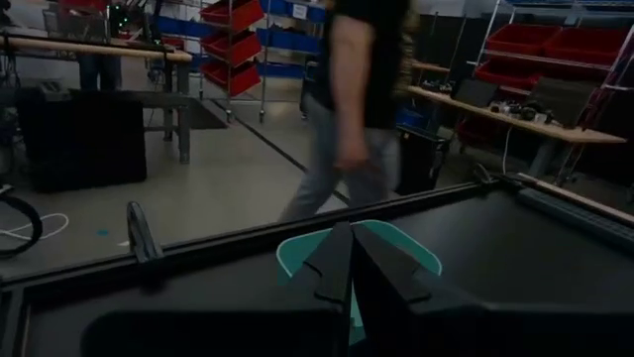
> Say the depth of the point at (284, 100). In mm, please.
5097 millimeters.
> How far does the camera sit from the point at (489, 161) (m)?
Its depth is about 3.337 meters.
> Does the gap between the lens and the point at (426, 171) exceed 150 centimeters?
Yes.
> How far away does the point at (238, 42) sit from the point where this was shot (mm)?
Maybe 3677 millimeters.
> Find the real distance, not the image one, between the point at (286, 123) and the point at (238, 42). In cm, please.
Looks like 112.9 centimeters.
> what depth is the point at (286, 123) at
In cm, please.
Its depth is about 424.0 centimeters.
